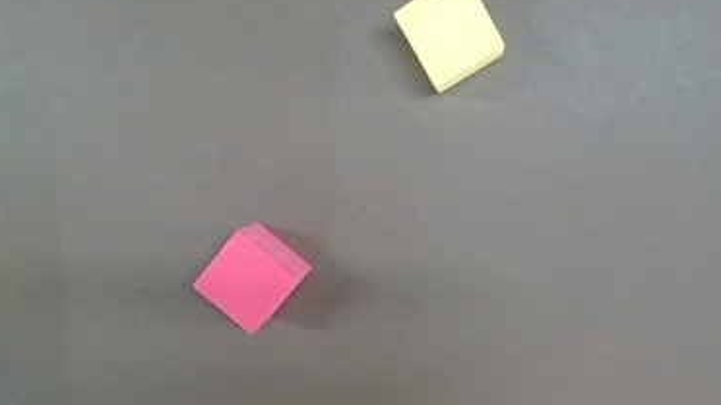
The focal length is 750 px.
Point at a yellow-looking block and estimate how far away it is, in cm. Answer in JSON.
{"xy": [448, 28], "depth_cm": 54.9}
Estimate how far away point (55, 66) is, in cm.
61.5
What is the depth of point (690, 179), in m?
0.628
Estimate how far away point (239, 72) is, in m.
0.614
